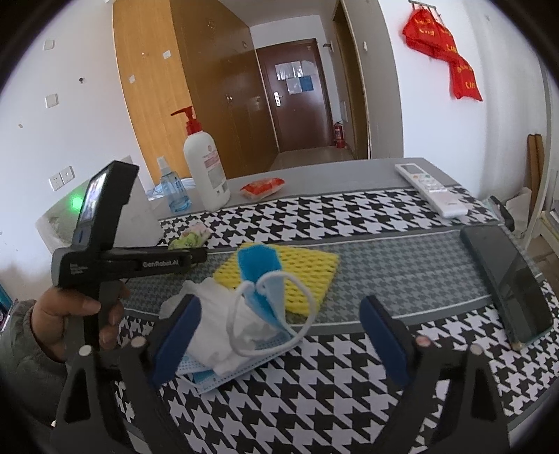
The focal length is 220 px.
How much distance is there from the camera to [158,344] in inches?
2.54

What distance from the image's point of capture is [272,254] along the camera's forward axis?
4.40 inches

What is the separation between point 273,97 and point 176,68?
2551mm

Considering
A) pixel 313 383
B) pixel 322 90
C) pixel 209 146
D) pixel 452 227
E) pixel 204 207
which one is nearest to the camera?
pixel 313 383

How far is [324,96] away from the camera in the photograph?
117.63 inches

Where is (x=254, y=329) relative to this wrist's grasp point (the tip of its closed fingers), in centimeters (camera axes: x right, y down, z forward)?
(-1.8, 2.5, 0.4)

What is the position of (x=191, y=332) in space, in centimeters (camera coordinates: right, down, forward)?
(-4.2, 4.6, 8.9)

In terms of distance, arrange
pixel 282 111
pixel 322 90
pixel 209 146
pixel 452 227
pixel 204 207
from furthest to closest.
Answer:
pixel 282 111
pixel 322 90
pixel 204 207
pixel 209 146
pixel 452 227

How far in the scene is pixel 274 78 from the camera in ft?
9.442

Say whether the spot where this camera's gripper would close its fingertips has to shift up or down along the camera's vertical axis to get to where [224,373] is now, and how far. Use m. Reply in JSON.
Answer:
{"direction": "down", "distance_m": 0.050}

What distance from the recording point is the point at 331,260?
199mm

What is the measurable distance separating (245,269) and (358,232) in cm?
18.1

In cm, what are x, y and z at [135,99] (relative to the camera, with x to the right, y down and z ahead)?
(-109.1, -105.3, 108.5)

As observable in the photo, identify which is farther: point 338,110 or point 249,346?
point 338,110

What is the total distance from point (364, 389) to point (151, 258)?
0.192 meters

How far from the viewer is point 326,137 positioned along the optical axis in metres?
3.421

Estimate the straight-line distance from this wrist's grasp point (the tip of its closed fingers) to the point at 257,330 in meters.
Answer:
0.031

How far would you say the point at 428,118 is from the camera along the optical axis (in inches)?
34.67

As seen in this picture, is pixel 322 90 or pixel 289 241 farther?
pixel 322 90

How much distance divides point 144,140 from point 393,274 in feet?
5.905

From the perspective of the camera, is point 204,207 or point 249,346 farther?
point 204,207

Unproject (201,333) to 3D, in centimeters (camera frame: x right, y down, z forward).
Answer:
(-5.8, 7.0, 13.9)

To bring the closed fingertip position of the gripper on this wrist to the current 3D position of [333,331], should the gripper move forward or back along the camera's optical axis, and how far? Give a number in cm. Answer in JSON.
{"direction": "forward", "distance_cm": 2.5}

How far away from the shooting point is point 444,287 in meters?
0.152

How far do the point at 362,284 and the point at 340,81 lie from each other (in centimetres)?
322.2

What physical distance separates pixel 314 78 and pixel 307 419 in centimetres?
391.0

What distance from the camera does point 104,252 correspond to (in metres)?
0.128
